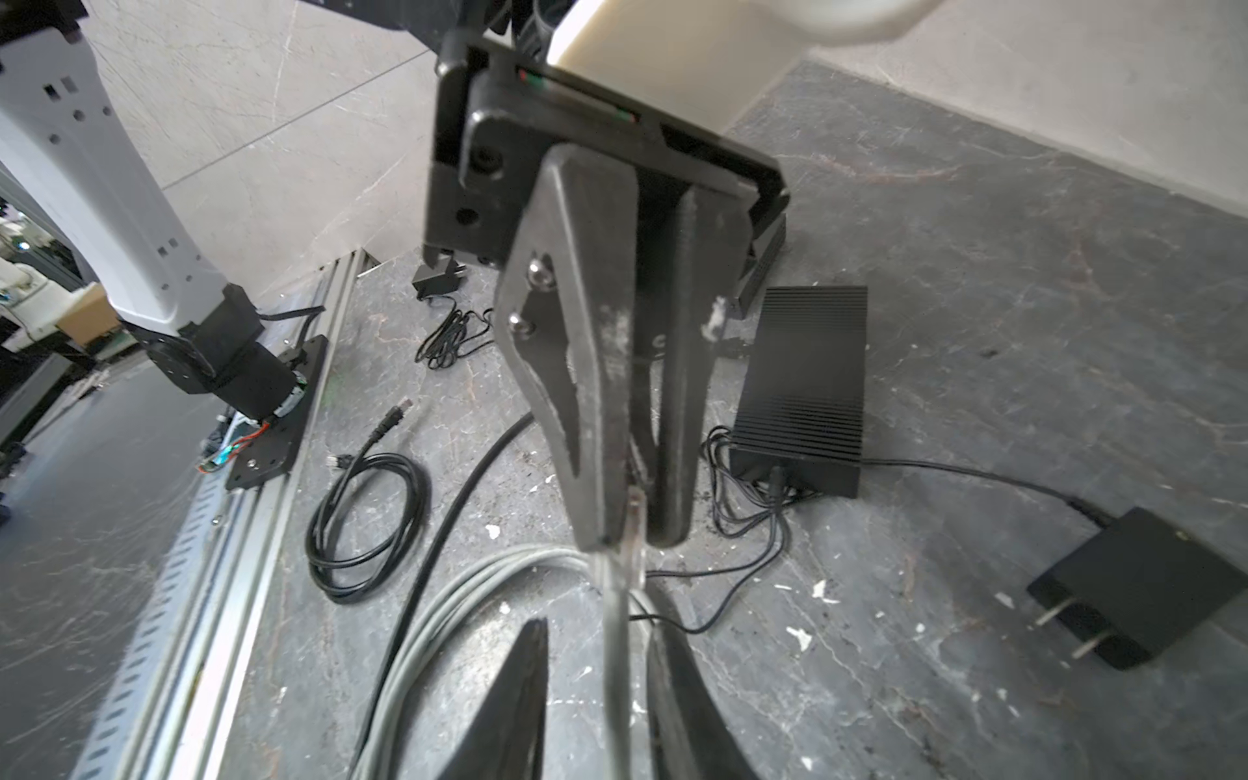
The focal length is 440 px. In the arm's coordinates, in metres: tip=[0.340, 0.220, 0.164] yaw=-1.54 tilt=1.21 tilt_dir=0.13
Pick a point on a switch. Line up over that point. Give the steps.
Switch: pixel (803, 385)
Spot straight below the gripper: (684, 731)
Offset right in the picture ≈ 0.099 m
Offset up in the picture ≈ 0.152 m
Picture right, in the arm's axes = (cos(yaw), sin(yaw)) = (cos(-1.54), sin(-1.54)) = (0.031, -1.000)
Picture up, in the arm's axes = (-sin(yaw), cos(yaw)) = (1.000, 0.031)
Move = offset right × picture right + offset up × picture up = 0.099 × (0.031, -1.000) + 0.152 × (1.000, 0.031) = (0.155, -0.094) m
New position = tip + move = (0.340, 0.220) + (0.155, -0.094) = (0.495, 0.126) m
Length of the move = √(0.155² + (-0.094)²) = 0.181 m
Lined up already (within 0.02 m)? 0.181 ≥ 0.02, so no
